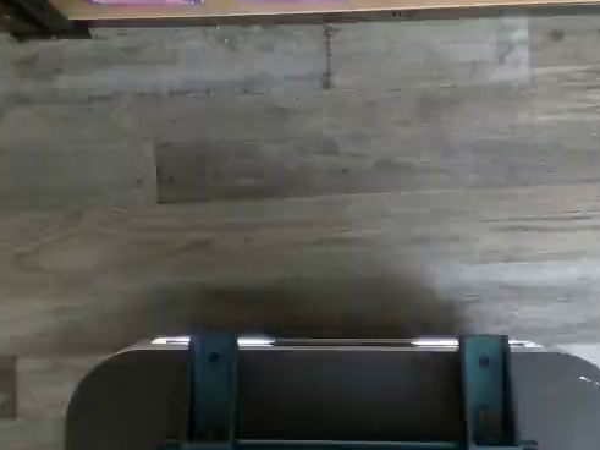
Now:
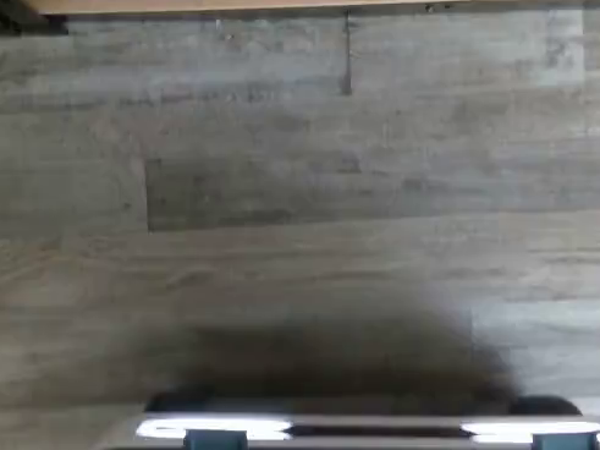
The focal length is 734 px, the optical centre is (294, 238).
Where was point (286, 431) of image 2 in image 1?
[269, 343]
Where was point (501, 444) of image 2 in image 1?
[435, 346]
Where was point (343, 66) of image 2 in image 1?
[324, 65]
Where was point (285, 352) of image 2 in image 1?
[274, 308]
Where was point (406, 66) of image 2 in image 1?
[377, 64]
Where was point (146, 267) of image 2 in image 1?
[156, 234]
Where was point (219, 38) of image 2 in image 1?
[218, 41]
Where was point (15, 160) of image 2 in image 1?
[45, 144]
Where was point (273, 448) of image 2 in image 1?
[257, 350]
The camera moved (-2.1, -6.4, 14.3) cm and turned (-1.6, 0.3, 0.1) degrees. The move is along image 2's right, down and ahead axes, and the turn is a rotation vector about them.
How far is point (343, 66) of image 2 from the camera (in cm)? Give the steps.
In image 1: (324, 65)
Lens distortion: small
Without the rotation = (324, 65) rotated by (1.6, -0.3, -0.1) degrees = (320, 43)
Shift in x = 320 − 343 = -23 px
Pixels from centre = 320 − 294 = 26 px
Depth = (focal length × move right − pixels from centre × move ahead) / shift = (734 × (-2.1) − 26 × 14.3) / (-23) = (-1541.4 − 371.8) / (-23) = -1913.2 / (-23) = 83.2 cm
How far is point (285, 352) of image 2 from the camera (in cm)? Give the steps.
In image 1: (274, 308)
Lens distortion: small
Without the rotation = (274, 308) rotated by (1.6, -0.3, -0.1) degrees = (270, 287)
Shift in y = 287 − 352 = -65 px
Pixels from centre = 287 − 238 = 49 px
Depth = (focal length × move down − pixels from centre × move ahead) / shift = (734 × (-6.4) − 49 × 14.3) / (-65) = (-4697.6 − 700.7) / (-65) = -5398.3 / (-65) = 83.1 cm
